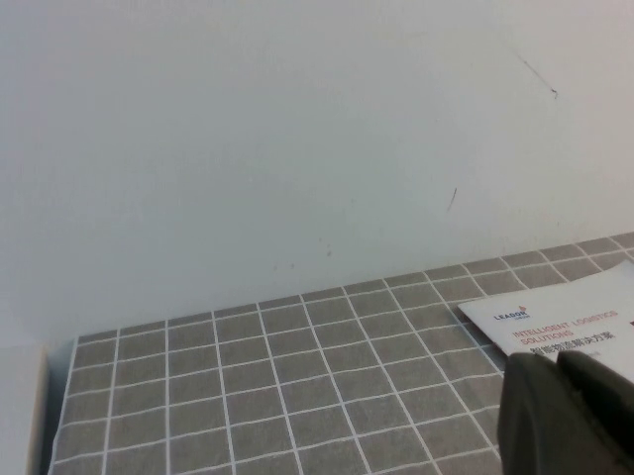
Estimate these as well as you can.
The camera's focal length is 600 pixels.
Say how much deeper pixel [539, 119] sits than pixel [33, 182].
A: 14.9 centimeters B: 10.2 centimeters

B

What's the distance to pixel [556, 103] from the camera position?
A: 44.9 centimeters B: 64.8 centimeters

B

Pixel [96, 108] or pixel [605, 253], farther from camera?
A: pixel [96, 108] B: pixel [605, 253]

B

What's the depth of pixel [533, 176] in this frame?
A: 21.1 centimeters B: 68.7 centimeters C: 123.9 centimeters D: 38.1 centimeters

B

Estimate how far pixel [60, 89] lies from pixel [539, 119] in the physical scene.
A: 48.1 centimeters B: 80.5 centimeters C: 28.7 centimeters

A

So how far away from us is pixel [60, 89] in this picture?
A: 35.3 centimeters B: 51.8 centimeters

B

